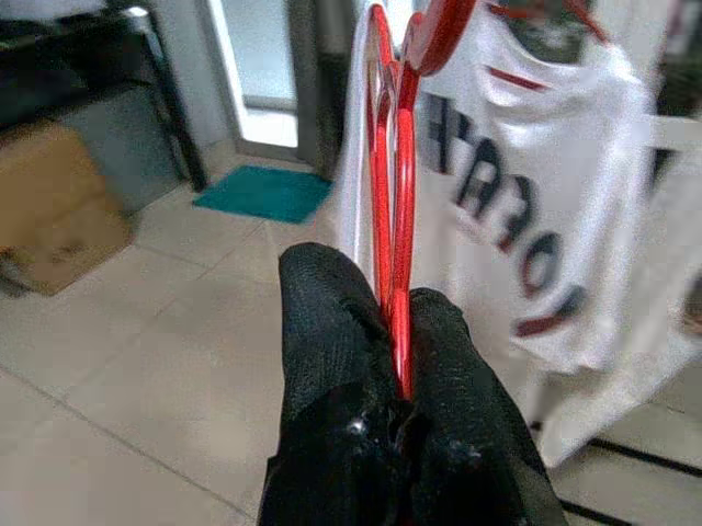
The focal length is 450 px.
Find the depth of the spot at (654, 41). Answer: approx. 86.8 centimetres
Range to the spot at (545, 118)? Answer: approx. 41.0 centimetres
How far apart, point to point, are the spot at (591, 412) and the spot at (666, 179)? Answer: approx. 34.7 centimetres
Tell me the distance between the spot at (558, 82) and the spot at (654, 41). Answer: approx. 68.6 centimetres
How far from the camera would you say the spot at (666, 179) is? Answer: approx. 48.3 centimetres
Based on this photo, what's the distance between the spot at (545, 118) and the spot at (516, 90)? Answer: approx. 4.7 centimetres
